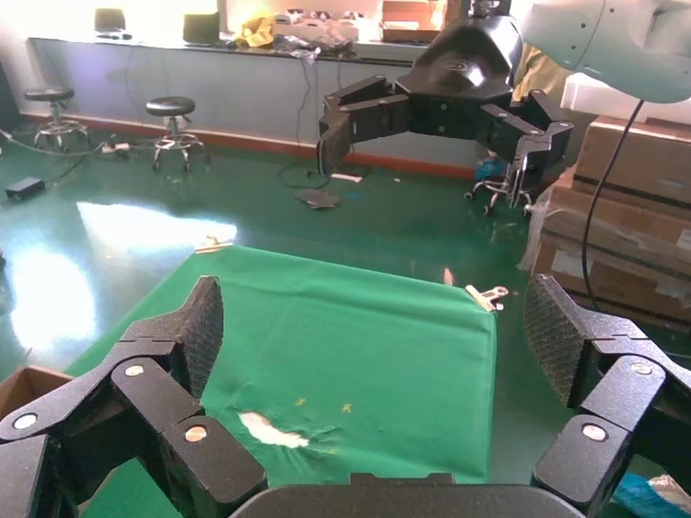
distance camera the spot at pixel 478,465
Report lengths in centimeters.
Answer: Estimated at 56.5cm.
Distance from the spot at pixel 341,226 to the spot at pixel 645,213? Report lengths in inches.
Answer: I'd say 58.3in.
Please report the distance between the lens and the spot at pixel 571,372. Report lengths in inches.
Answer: 4.8in or so.
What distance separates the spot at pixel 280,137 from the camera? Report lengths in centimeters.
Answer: I'd estimate 354.7cm.
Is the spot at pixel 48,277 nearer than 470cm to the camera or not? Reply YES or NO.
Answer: YES
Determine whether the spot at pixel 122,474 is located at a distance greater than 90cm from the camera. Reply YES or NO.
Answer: NO
